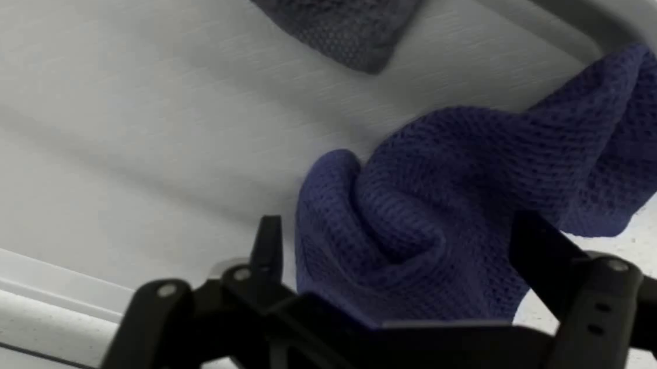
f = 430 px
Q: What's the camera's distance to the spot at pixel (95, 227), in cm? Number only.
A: 25.1
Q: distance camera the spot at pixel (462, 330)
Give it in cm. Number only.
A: 9.2
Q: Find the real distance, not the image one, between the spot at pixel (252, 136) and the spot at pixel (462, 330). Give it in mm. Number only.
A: 145
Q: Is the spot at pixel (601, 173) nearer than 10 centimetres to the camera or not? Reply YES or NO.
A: NO
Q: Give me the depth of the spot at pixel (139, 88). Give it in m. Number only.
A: 0.195
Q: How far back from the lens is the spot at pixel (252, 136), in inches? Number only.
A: 8.2
